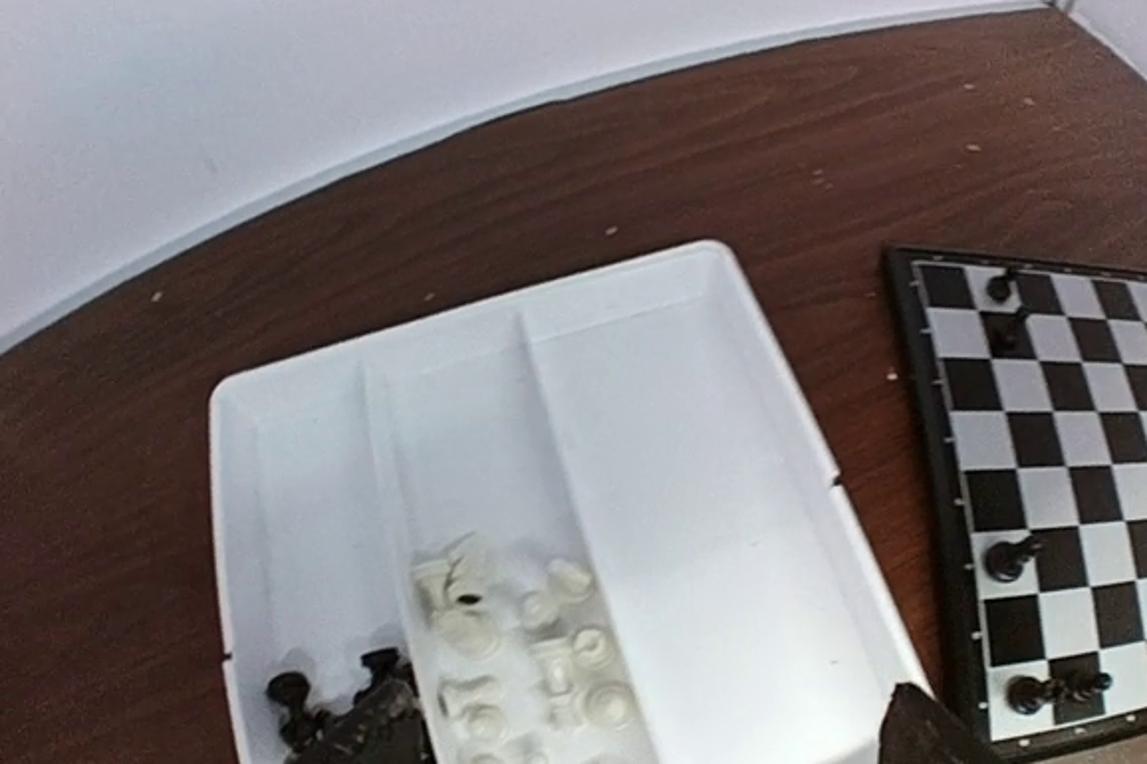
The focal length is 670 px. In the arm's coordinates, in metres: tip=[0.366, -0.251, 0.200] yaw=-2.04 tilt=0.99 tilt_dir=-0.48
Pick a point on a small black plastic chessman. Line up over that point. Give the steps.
Small black plastic chessman: pixel (1009, 556)
Going straight down, the gripper lands at: (647, 742)
Error right in the image: about 0.162 m
Error up in the image: about 0.068 m
Image right, in the arm's axes = (cos(yaw), sin(yaw)) = (cos(-2.04), sin(-2.04)) = (-0.452, -0.892)
Image up, in the arm's axes = (-sin(yaw), cos(yaw)) = (0.892, -0.452)
Move = error right * image right + error up * image up = 0.162 * (-0.452, -0.892) + 0.068 * (0.892, -0.452) = (-0.013, -0.175) m
Target = tip + move = (0.366, -0.251) + (-0.013, -0.175) = (0.353, -0.426) m
Length of the move = sqrt((-0.013)^2 + (-0.175)^2) = 0.175 m
Lined up before moving (within 0.02 m)? 0.175 >= 0.02, so no
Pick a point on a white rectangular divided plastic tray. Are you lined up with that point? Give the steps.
White rectangular divided plastic tray: pixel (612, 417)
Going straight down, the gripper lands at: (647, 742)
Error right in the image: about -0.018 m
Error up in the image: about 0.150 m
Image right, in the arm's axes = (cos(yaw), sin(yaw)) = (cos(-2.04), sin(-2.04)) = (-0.452, -0.892)
Image up, in the arm's axes = (-sin(yaw), cos(yaw)) = (0.892, -0.452)
Move = error right * image right + error up * image up = -0.018 * (-0.452, -0.892) + 0.150 * (0.892, -0.452) = (0.142, -0.052) m
Target = tip + move = (0.366, -0.251) + (0.142, -0.052) = (0.508, -0.303) m
Length of the move = sqrt(0.142^2 + (-0.052)^2) = 0.151 m
Lined up (within 0.02 m)? 0.151 >= 0.02, so no
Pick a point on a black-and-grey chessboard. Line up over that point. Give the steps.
Black-and-grey chessboard: pixel (1100, 437)
Going straight down, the gripper lands at: (647, 742)
Error right in the image: about 0.242 m
Error up in the image: about 0.129 m
Image right, in the arm's axes = (cos(yaw), sin(yaw)) = (cos(-2.04), sin(-2.04)) = (-0.452, -0.892)
Image up, in the arm's axes = (-sin(yaw), cos(yaw)) = (0.892, -0.452)
Move = error right * image right + error up * image up = 0.242 * (-0.452, -0.892) + 0.129 * (0.892, -0.452) = (0.006, -0.274) m
Target = tip + move = (0.366, -0.251) + (0.006, -0.274) = (0.372, -0.525) m
Length of the move = sqrt(0.006^2 + (-0.274)^2) = 0.274 m
Lined up before moving (within 0.02 m)? 0.274 >= 0.02, so no
